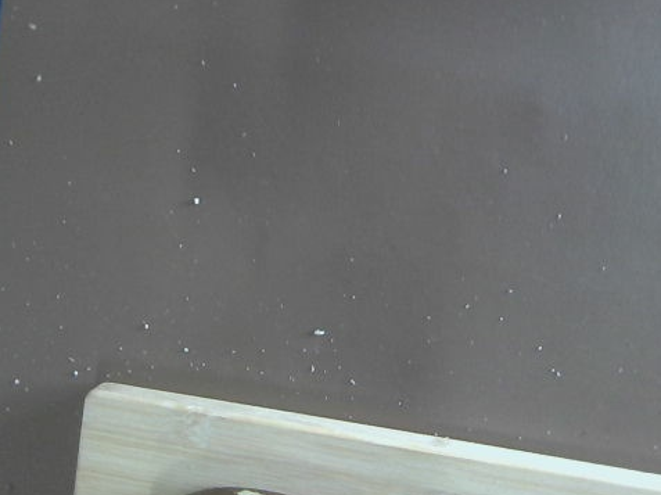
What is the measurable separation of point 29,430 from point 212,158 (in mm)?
155

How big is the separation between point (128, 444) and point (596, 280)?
0.700 ft

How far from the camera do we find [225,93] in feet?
0.93

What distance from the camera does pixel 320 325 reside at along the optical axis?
11.30 inches

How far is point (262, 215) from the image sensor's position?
0.937ft

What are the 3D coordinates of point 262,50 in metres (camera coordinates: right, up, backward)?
(-0.030, 0.087, -0.279)

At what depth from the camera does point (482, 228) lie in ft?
0.91

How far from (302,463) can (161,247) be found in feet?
0.37

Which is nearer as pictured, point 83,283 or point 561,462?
point 561,462

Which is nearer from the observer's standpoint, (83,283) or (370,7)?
(370,7)

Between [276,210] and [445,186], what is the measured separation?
7.5 cm

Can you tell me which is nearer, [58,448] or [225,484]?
[225,484]

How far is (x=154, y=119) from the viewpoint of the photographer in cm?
28.6

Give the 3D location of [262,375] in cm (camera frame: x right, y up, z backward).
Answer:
(-3.1, -5.7, -29.1)

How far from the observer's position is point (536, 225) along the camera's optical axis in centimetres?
27.5

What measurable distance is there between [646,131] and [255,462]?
0.22 m

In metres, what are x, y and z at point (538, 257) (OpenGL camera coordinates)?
(0.089, -0.004, -0.276)

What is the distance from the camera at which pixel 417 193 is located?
278 mm

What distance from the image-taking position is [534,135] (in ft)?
0.89

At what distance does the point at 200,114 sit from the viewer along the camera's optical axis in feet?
0.93

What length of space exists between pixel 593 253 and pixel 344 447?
133 mm
